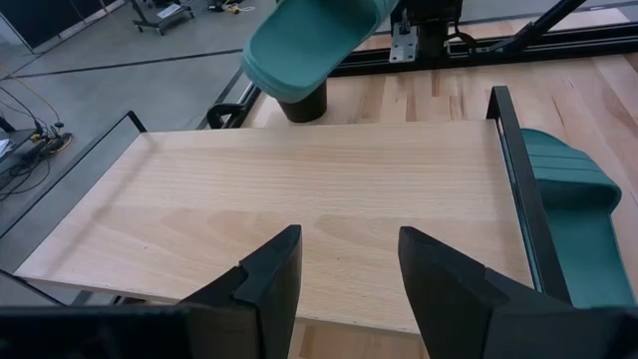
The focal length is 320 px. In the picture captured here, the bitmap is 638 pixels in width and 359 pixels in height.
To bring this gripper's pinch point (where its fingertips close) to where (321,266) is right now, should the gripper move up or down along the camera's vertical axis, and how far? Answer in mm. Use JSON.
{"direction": "down", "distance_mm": 37}

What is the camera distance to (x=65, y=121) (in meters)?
2.662

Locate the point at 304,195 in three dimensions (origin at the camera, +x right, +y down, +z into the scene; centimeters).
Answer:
(-1.4, 1.1, 26.2)

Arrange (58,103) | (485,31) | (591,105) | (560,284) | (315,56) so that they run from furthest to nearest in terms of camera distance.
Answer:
(58,103)
(485,31)
(591,105)
(315,56)
(560,284)

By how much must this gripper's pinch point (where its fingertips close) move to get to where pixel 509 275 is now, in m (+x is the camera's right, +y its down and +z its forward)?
(0.099, 0.035, 0.076)

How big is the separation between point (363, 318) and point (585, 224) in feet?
0.898

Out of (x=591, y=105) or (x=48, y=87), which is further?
(x=48, y=87)

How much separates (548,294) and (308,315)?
12.6 centimetres

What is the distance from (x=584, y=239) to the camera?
0.306 meters

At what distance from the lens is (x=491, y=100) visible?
0.269 m

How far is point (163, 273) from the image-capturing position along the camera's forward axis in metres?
0.237

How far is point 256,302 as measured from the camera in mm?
58

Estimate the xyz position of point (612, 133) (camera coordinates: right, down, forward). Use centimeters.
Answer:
(39.0, -6.6, 42.9)

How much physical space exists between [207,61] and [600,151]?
3.060 m

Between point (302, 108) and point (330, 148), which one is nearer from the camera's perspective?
point (330, 148)

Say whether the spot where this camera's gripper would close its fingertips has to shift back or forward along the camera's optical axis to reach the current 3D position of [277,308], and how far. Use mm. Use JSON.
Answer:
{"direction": "back", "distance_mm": 40}

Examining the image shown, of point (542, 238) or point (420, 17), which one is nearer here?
point (542, 238)

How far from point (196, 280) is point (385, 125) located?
8.20 inches

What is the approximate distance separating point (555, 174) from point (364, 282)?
258 millimetres

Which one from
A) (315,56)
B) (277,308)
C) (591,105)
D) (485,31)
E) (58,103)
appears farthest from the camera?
(58,103)

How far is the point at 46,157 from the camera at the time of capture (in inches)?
91.68

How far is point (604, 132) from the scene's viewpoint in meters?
0.431

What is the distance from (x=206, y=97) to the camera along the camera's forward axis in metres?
2.454

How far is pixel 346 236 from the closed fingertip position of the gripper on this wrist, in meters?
0.120

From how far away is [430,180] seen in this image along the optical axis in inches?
9.73

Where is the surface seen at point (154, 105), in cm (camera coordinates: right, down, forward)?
(-133.2, -61.3, 254.6)

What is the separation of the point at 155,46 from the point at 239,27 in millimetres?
961
